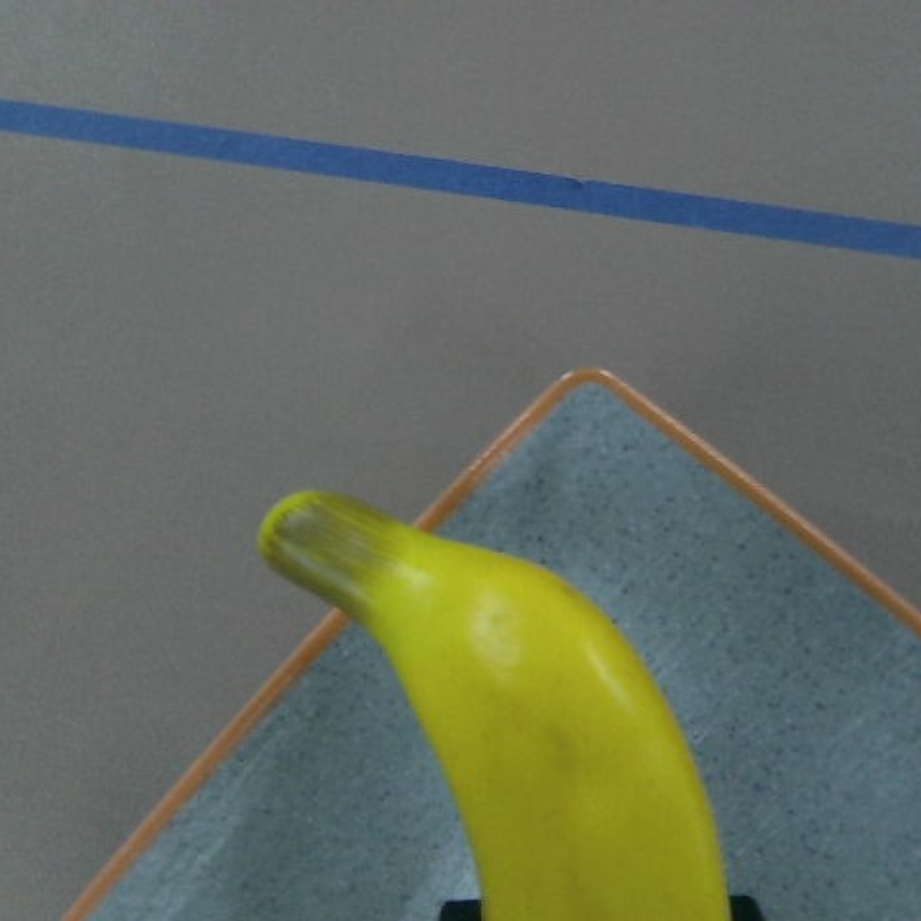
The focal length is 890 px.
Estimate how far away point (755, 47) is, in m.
0.270
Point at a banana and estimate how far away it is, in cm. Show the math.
Location: (549, 728)
Edge pixels: (435, 752), (623, 637)
Apparent size = √((623 − 435)² + (752 − 637)²) = 220 px
Real size ≈ 3.5 cm
Depth = focal length × real size / apparent size = 890 × 3.5 / 220 = 14.2 cm
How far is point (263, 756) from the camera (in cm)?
18.8
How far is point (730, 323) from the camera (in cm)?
25.9
